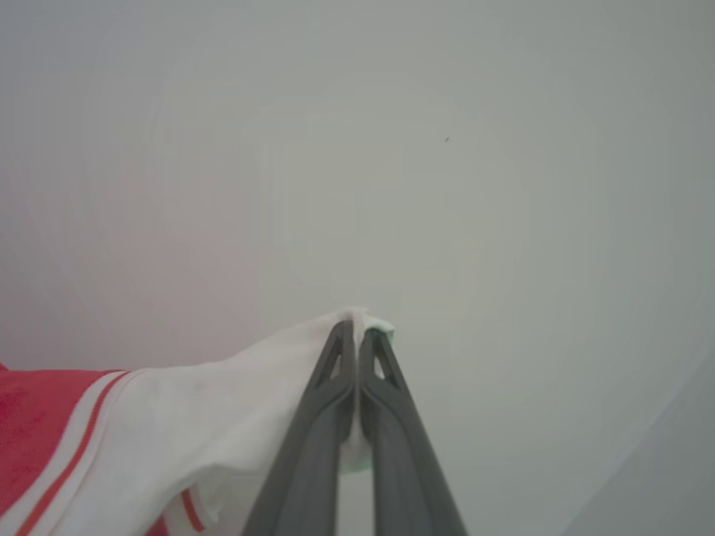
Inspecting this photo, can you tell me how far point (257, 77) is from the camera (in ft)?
0.768

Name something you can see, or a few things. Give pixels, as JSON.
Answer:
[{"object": "garment", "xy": [191, 425]}]

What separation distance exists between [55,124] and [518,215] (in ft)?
1.014

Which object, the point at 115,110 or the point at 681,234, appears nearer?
the point at 115,110

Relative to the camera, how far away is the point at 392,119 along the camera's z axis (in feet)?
0.855

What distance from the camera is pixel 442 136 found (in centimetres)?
26.5

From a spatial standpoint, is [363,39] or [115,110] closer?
[115,110]

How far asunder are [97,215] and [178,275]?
6.5cm

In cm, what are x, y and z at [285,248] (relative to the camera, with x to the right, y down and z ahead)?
(-4.7, -1.2, 24.0)

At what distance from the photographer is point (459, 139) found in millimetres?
267

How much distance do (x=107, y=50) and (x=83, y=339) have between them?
190 millimetres

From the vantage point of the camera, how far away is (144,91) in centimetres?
22.6

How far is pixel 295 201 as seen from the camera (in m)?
0.236

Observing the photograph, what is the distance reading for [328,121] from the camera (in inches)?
9.52

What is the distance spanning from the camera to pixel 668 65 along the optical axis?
0.900 feet

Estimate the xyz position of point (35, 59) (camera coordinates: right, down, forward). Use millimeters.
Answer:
(-204, -133, 222)

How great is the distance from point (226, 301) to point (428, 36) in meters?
0.247
